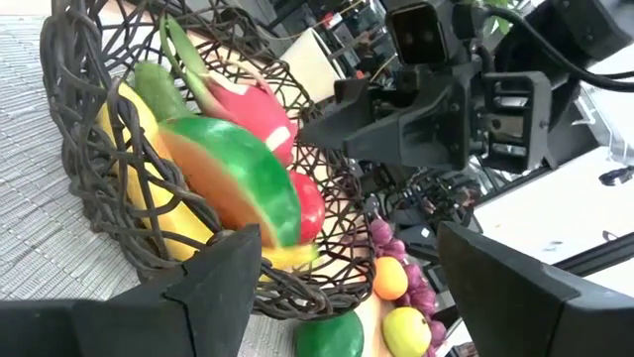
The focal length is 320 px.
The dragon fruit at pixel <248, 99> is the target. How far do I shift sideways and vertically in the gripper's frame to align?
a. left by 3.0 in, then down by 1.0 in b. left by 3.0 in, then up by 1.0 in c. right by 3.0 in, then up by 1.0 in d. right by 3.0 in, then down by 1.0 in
b
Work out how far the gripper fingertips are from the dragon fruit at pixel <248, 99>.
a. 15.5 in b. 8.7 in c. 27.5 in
b
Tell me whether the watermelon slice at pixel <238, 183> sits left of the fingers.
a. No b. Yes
b
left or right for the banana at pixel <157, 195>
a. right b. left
b
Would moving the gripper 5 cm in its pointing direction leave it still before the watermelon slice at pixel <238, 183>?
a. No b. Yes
b
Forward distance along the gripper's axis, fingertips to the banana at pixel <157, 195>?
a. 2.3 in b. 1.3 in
b
